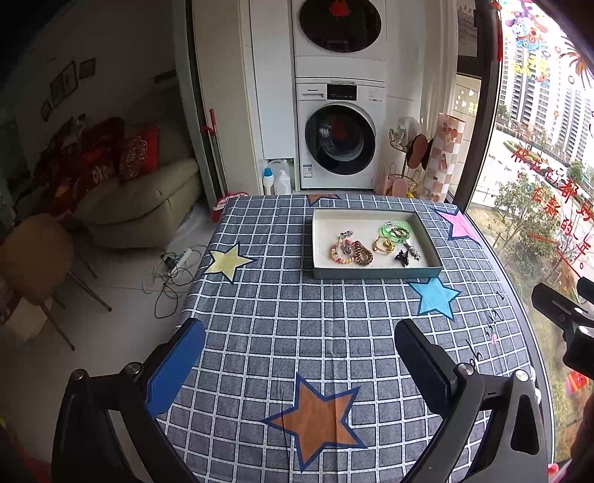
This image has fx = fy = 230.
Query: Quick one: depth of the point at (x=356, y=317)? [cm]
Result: About 40.3 cm.
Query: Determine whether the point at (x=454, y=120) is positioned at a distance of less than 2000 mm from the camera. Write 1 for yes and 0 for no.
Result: 1
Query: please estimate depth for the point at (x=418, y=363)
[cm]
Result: About 8.3 cm.
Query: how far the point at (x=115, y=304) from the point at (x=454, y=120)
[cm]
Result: About 220.7 cm.
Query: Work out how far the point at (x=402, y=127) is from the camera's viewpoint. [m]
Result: About 1.231 m.
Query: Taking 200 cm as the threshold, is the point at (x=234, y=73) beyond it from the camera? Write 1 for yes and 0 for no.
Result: 0
